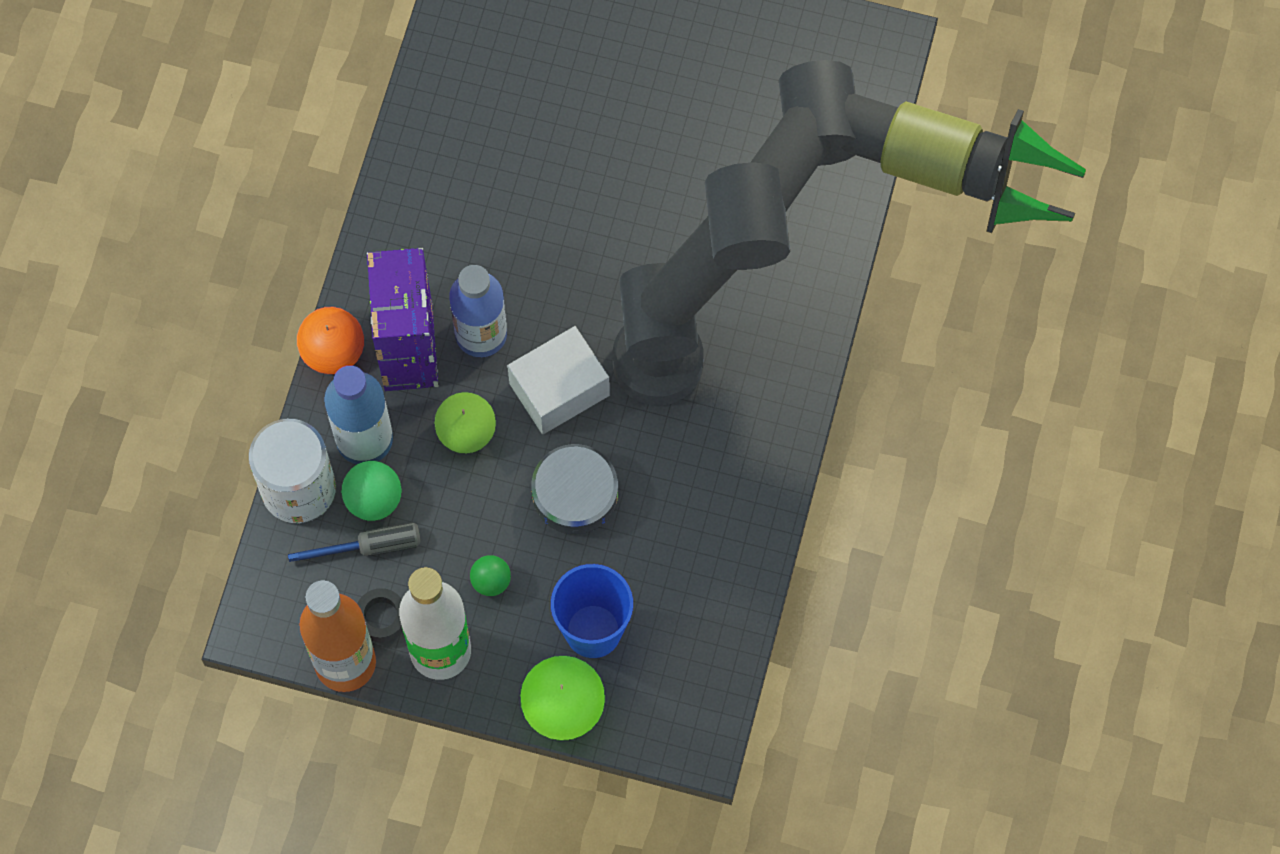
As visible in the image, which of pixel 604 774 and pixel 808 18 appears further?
pixel 604 774

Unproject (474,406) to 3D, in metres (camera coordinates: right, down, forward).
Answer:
(-0.163, -0.020, 3.044)

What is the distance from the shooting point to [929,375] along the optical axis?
13.015 ft

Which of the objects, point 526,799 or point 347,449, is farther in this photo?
point 526,799

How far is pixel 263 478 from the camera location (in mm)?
2960

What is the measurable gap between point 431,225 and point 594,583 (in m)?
0.436

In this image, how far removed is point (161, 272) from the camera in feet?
13.163

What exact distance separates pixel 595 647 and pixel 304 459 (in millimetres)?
332

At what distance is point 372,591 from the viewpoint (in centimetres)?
301.8

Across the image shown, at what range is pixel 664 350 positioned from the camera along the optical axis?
9.750ft

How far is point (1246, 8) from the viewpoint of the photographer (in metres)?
4.138

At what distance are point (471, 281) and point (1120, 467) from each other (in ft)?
4.034

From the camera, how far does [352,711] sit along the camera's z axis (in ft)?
12.539

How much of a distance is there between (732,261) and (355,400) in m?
0.411

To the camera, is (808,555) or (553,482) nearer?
(553,482)

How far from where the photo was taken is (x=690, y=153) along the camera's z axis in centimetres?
319.1

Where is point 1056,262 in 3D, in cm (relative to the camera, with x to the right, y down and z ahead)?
(54.0, -21.3, 401.8)

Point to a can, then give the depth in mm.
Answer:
(574, 489), 3035 mm
